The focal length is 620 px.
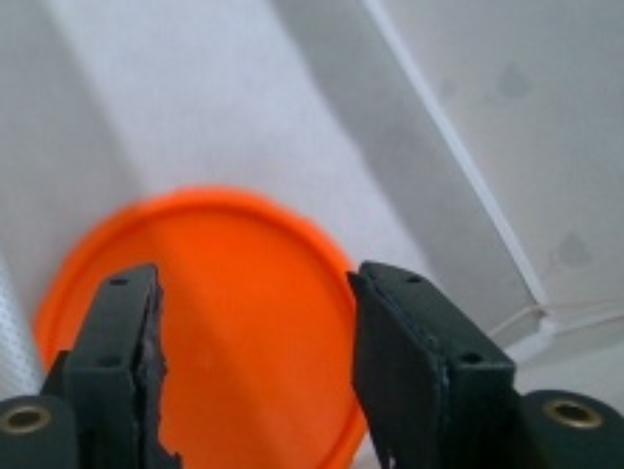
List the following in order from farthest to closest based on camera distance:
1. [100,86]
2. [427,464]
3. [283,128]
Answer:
1. [283,128]
2. [100,86]
3. [427,464]

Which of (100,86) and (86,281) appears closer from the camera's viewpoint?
(86,281)

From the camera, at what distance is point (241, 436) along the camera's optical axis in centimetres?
26.8

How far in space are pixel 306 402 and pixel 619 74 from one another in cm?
19.8

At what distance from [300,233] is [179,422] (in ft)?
0.35

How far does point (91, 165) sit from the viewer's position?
295 mm

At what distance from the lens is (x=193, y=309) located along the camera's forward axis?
28.1 centimetres

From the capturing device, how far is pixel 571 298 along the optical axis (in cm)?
34.4

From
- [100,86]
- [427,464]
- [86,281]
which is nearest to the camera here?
[427,464]

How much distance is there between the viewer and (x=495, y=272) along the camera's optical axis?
1.174ft

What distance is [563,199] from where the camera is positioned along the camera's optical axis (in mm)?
335

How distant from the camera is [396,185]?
1.162 feet

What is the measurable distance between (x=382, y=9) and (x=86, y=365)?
1.173 feet

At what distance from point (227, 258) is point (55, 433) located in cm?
23.2

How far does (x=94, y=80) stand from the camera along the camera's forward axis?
12.17 inches

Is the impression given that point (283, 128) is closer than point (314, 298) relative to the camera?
No

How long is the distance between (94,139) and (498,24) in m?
0.21

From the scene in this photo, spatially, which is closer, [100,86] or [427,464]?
[427,464]

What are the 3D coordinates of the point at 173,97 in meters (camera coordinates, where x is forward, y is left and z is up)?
(0.323, 0.074, 0.073)

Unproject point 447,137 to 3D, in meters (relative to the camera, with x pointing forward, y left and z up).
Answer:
(0.376, -0.076, 0.056)

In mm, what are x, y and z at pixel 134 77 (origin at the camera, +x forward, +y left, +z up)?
(318, 94, 83)

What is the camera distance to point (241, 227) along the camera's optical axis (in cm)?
29.9
